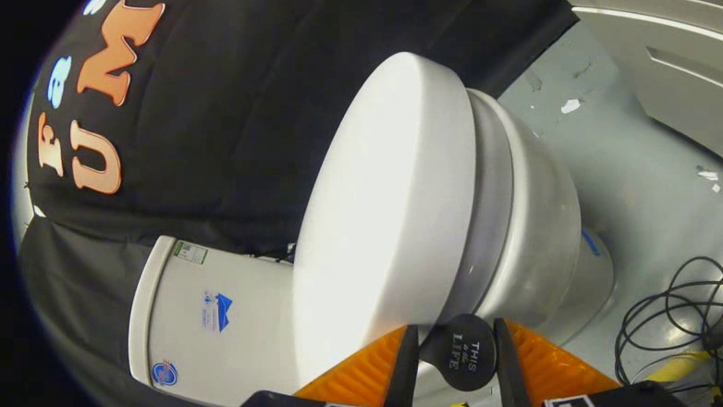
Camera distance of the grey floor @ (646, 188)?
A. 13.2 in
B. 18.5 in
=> A. 13.2 in
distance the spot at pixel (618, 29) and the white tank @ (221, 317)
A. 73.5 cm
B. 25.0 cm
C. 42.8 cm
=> A. 73.5 cm
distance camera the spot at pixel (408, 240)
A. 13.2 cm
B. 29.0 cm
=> A. 13.2 cm
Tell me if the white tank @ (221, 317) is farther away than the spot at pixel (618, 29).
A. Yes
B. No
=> A. Yes
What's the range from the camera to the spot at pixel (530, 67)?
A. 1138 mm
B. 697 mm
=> B. 697 mm
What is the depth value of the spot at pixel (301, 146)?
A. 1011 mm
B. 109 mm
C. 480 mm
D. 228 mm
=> A. 1011 mm
